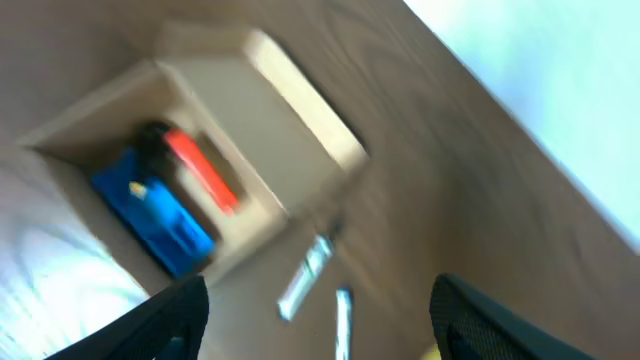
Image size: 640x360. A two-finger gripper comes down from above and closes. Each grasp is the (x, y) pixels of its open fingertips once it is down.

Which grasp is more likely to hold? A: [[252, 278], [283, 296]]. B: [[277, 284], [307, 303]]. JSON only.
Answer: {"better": "B", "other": "finger_hits_object"}

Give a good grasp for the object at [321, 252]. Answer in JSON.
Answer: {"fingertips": [[292, 266], [319, 283]]}

